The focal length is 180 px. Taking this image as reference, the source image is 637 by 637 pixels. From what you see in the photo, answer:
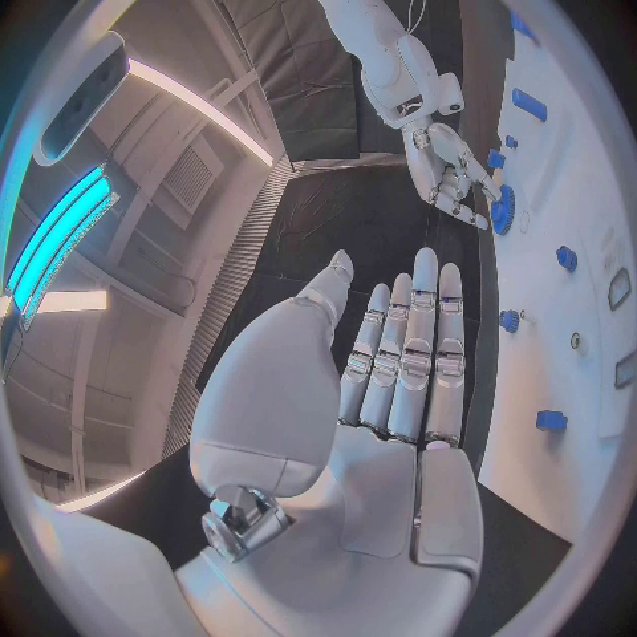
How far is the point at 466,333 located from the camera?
56.3 cm

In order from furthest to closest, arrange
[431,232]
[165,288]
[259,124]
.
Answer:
1. [259,124]
2. [165,288]
3. [431,232]

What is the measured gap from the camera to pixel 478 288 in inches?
22.11

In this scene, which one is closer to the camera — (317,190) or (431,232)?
(431,232)

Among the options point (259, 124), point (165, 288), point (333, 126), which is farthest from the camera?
point (259, 124)

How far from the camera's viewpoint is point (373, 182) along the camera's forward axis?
0.974m

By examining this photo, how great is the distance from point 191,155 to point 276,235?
140.6cm

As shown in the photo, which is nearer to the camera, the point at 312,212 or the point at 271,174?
the point at 312,212

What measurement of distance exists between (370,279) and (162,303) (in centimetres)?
184.2

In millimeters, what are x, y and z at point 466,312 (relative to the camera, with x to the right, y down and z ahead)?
(566, -24, 573)

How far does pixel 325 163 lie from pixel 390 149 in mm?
504

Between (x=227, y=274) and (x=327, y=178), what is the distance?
1.003 meters

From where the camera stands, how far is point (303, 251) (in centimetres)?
105.3

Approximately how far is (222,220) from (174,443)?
1.803 m

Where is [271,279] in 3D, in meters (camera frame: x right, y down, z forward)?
(-0.317, -0.207, 1.107)

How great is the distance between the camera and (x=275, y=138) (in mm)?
1855

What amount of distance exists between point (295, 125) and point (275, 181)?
0.592 metres

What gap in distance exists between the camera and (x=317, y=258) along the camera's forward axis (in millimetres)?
989

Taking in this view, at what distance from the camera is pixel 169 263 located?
4.624 ft

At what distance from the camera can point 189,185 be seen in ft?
4.648

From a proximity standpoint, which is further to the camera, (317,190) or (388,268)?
(317,190)

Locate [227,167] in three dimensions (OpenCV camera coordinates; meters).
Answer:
(-1.151, -1.496, 1.750)

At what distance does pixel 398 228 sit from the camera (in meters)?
0.809
